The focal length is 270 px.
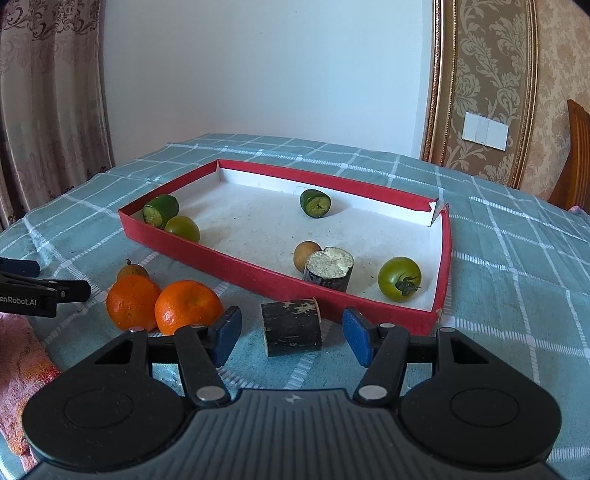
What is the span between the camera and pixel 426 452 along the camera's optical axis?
0.119 ft

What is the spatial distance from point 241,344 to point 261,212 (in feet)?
0.577

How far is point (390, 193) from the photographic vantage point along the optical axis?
306 mm

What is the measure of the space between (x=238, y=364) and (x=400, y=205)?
9.80 inches

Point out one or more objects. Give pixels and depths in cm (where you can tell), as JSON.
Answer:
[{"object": "dark sugarcane stub", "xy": [328, 269], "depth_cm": 18.9}, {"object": "pink cloth", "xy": [18, 365]}, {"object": "brown longan", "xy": [305, 254], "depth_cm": 21.4}, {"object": "red box", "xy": [236, 264], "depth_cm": 19.3}]

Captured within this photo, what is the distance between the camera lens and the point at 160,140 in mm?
915

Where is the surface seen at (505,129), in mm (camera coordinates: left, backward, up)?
(-669, -614, 369)

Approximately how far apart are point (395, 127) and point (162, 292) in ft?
2.776

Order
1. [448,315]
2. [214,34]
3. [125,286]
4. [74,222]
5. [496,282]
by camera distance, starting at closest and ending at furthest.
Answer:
1. [125,286]
2. [448,315]
3. [496,282]
4. [74,222]
5. [214,34]

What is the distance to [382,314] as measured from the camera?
0.525ft

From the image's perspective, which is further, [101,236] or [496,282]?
[101,236]

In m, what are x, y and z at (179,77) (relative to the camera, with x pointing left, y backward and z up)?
(0.400, -0.777, 0.597)

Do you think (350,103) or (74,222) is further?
(350,103)

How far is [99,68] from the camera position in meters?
0.727

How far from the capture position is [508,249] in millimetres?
269

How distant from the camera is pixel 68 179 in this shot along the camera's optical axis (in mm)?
785

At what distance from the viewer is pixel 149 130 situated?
89.4 centimetres

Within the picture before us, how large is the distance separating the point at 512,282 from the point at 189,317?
29.6 centimetres
